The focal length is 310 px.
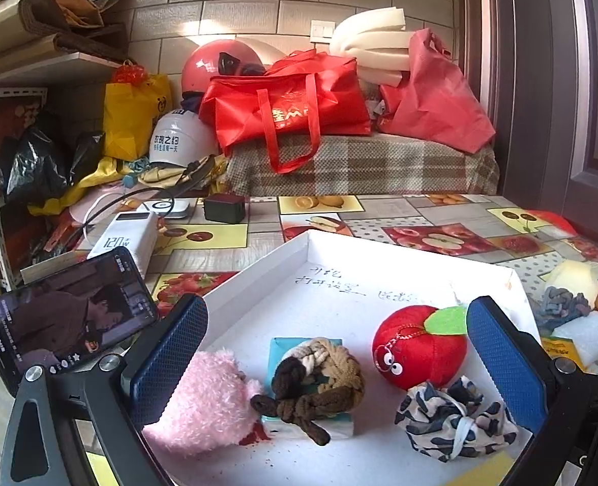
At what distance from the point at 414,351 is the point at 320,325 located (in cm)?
10.6

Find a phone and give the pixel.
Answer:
(66, 318)

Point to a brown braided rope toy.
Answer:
(321,379)

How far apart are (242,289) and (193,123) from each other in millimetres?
661

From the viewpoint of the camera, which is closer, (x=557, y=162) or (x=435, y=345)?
(x=435, y=345)

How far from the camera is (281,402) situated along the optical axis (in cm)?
14.8

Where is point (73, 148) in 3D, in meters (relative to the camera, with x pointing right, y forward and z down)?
(-0.693, 0.737, -0.260)

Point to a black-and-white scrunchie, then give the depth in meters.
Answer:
(448, 420), 0.133 meters

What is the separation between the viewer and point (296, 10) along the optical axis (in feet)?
2.834

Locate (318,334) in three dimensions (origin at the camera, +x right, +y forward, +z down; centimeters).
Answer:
(1.5, 26.2, 7.9)

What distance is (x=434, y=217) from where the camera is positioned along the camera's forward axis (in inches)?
21.66

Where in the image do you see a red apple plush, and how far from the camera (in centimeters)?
(417,351), 18.1 centimeters

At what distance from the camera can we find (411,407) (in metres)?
0.152

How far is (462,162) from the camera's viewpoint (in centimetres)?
71.7

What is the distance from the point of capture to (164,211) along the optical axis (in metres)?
0.512

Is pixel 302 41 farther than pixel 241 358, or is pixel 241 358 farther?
pixel 302 41

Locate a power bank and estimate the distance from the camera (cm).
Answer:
(125,239), 33.9 cm

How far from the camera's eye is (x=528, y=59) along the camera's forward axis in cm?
61.9

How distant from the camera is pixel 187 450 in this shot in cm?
13.4

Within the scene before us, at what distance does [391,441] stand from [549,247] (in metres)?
0.454

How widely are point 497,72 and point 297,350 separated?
0.991 m

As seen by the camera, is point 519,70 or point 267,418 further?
point 519,70

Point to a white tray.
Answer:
(260, 287)
